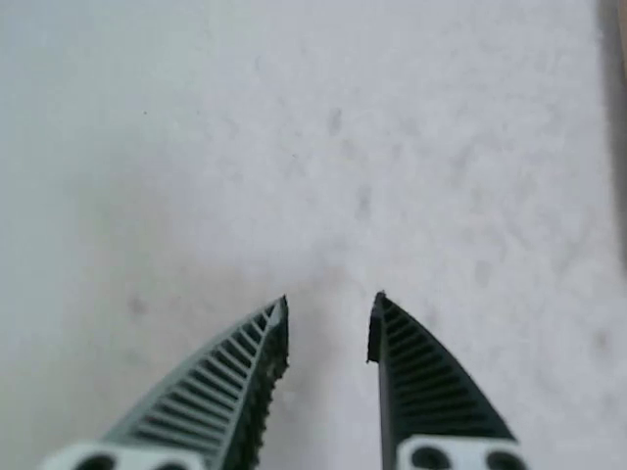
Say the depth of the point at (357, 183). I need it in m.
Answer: 0.15 metres
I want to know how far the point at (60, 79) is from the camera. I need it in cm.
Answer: 18 centimetres
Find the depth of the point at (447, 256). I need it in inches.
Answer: 6 inches
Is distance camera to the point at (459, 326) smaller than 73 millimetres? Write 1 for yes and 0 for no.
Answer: 0
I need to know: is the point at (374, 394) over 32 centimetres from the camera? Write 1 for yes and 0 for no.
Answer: 0
